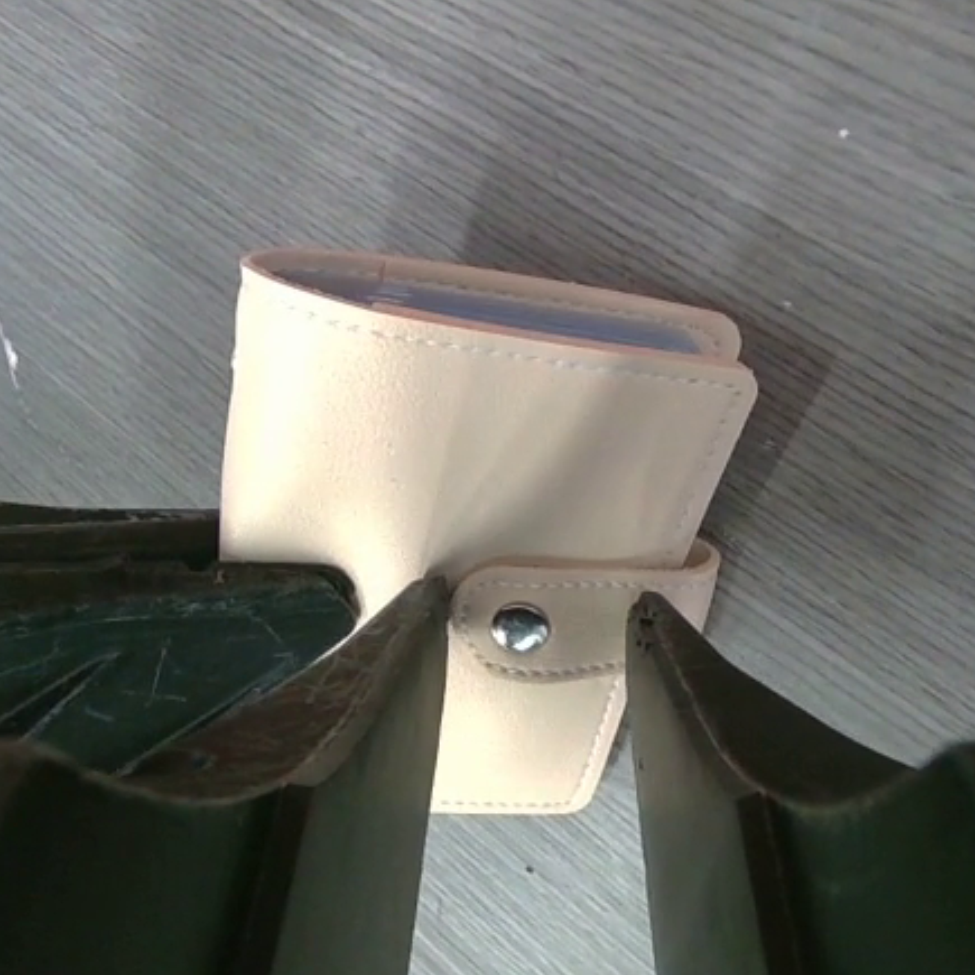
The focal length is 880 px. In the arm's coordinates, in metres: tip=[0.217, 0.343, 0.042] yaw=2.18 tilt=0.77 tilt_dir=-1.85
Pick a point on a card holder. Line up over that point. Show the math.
Card holder: pixel (480, 444)
Spot straight below the gripper: (533, 604)
Error right in the picture ≈ 0.000 m
Error up in the picture ≈ 0.031 m
Picture right, in the arm's axes = (cos(yaw), sin(yaw)) = (cos(2.18), sin(2.18)) = (-0.572, 0.820)
Picture up, in the arm's axes = (-sin(yaw), cos(yaw)) = (-0.820, -0.572)
Move = error right × picture right + error up × picture up = 0.000 × (-0.572, 0.820) + 0.031 × (-0.820, -0.572) = (-0.025, -0.018) m
Target = tip + move = (0.217, 0.343) + (-0.025, -0.018) = (0.192, 0.325) m
Distance to move = √((-0.025)² + (-0.018)²) = 0.031 m
Lined up before the move (within 0.02 m)? 0.031 ≥ 0.02, so no
